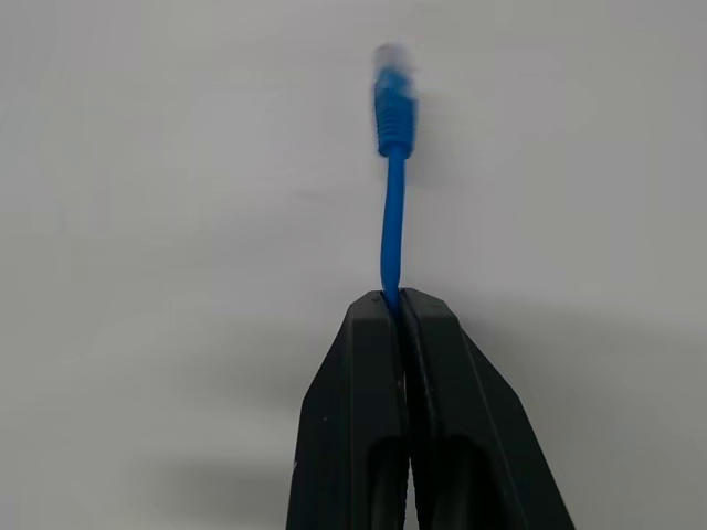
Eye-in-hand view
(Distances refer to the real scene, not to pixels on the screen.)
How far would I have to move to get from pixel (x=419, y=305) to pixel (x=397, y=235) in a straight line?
0.019 m
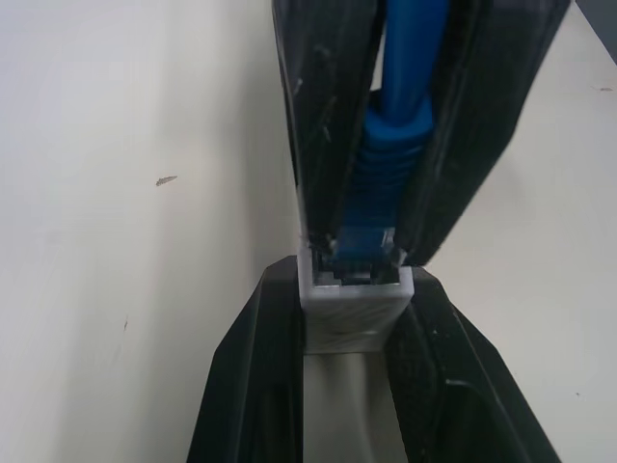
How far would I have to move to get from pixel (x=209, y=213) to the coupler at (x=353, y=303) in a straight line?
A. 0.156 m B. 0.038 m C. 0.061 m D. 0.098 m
C
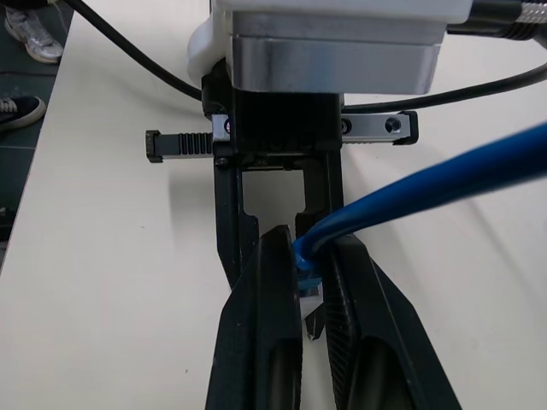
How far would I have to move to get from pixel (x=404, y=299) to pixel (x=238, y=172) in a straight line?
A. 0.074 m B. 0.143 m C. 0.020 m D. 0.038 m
A
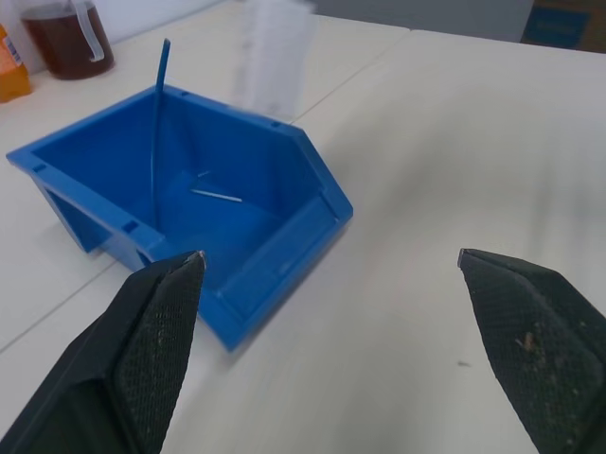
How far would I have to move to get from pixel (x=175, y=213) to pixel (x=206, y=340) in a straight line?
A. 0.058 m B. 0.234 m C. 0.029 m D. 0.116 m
D
